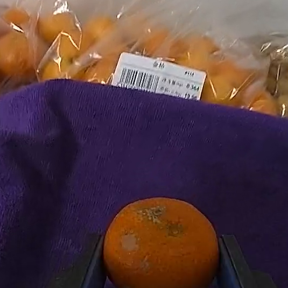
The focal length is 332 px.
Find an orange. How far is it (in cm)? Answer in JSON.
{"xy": [161, 259], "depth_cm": 9.9}
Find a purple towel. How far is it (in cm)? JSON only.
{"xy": [220, 195], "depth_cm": 18.7}
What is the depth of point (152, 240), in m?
0.10
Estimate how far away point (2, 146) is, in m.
0.13
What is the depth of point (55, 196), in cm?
15.5
